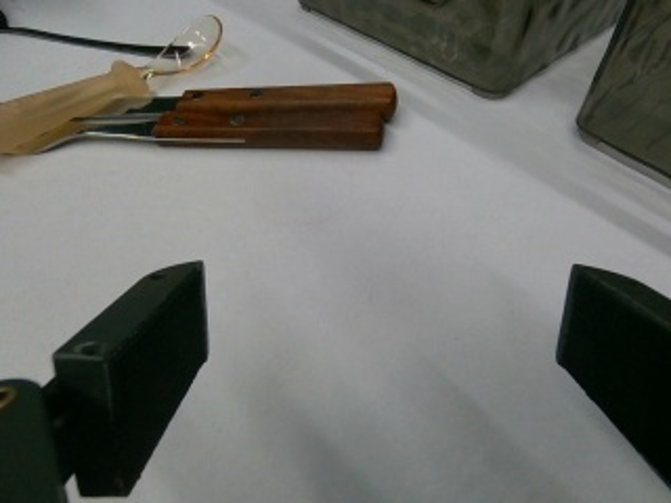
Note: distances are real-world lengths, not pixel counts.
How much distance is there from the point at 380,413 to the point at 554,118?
0.148 meters

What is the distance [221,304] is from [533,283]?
0.100m

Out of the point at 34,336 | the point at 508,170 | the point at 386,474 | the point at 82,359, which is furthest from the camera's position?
the point at 508,170

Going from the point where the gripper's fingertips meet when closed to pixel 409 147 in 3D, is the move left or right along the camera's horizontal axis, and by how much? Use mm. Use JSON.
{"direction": "right", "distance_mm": 22}

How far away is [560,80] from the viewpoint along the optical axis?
0.693 ft

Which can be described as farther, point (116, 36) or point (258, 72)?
point (116, 36)

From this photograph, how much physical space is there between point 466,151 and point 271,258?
0.091 m

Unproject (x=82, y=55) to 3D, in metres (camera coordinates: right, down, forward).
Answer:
(-0.144, -0.111, 0.258)

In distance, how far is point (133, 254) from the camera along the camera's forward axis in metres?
0.163

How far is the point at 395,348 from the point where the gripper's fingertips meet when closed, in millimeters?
32

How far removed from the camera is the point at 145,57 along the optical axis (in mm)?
252

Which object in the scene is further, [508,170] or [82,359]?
[508,170]

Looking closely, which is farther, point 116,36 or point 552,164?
point 116,36

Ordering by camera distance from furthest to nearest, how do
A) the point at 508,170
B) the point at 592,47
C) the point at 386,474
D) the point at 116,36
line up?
the point at 116,36
the point at 592,47
the point at 508,170
the point at 386,474

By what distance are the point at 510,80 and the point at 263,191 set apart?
0.120 meters

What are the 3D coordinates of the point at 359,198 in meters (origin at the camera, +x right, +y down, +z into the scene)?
(0.009, -0.020, 0.173)

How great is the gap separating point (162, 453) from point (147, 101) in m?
0.162

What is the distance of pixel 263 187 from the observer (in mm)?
180

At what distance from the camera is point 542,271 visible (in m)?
0.147

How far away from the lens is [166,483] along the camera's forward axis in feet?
0.379

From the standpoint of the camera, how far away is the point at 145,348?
70mm

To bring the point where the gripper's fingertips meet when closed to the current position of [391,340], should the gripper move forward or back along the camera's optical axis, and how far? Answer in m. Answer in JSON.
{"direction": "forward", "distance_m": 0.024}

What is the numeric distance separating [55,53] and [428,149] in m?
0.226

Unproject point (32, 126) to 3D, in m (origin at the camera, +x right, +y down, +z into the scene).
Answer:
(-0.132, -0.054, 0.197)

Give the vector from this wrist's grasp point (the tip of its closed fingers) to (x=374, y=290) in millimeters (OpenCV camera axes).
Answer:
(3, 6, 35)

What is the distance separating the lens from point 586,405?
12.0 centimetres

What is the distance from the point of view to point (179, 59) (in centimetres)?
24.3
